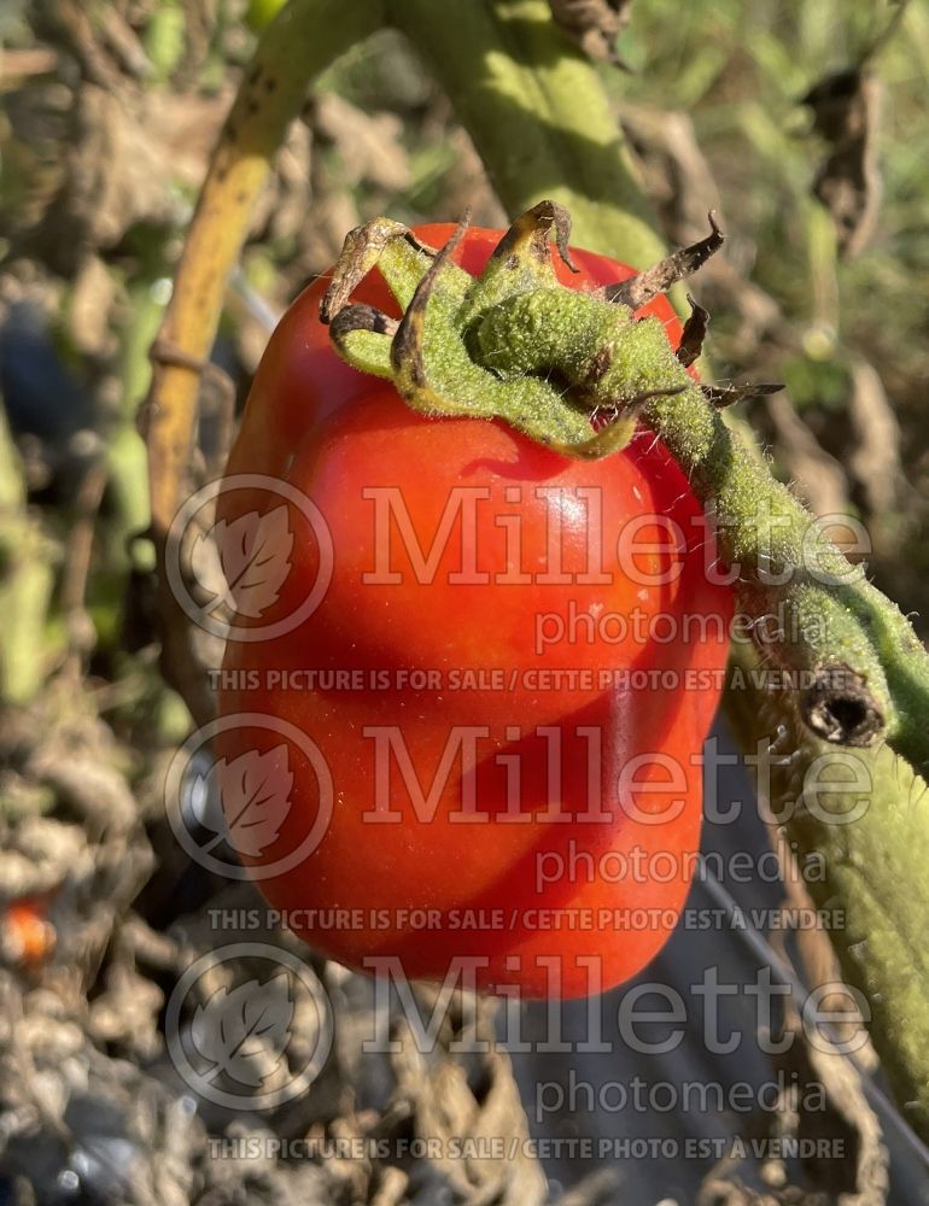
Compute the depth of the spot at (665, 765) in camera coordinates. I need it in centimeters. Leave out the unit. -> 20.0
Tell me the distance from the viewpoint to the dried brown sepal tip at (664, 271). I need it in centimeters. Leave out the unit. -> 19.3
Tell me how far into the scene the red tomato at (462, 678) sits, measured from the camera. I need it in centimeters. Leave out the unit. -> 19.2
